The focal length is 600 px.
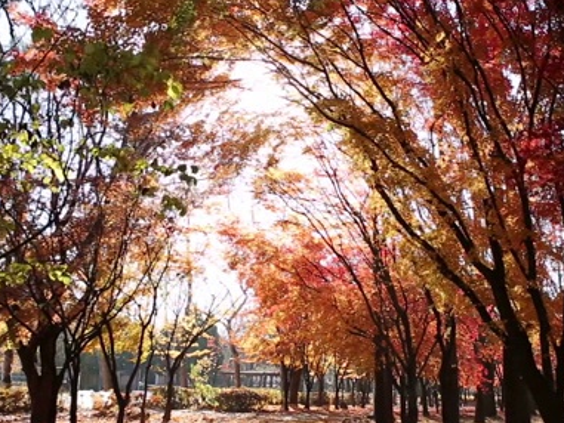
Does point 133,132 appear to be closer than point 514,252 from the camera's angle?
No

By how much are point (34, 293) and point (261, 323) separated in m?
14.4

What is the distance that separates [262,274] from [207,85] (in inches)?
332

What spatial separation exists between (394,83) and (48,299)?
779cm

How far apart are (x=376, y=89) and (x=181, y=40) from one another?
3.04 m

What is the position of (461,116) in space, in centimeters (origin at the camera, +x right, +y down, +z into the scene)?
(266, -142, 881)

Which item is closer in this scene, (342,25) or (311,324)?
(342,25)

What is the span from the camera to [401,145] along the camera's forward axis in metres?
8.56

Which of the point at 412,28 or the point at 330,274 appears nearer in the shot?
the point at 412,28

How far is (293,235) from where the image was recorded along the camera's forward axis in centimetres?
1596

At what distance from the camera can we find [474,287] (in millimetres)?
9905

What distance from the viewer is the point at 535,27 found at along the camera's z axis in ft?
26.3

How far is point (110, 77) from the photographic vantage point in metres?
3.97

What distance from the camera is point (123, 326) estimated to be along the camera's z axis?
18155mm

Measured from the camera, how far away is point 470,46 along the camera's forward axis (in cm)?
817

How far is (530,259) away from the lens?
8.75m

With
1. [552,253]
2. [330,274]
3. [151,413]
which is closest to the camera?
[552,253]

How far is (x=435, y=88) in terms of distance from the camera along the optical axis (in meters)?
8.50

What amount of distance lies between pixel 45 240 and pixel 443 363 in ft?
32.6

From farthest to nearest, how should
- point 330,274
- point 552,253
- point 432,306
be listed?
point 330,274 > point 432,306 > point 552,253

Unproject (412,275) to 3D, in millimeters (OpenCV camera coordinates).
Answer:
(2522, 1245, 11485)

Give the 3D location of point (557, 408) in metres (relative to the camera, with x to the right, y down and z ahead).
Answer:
(4.08, 2.93, 8.57)

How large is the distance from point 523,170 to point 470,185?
80cm
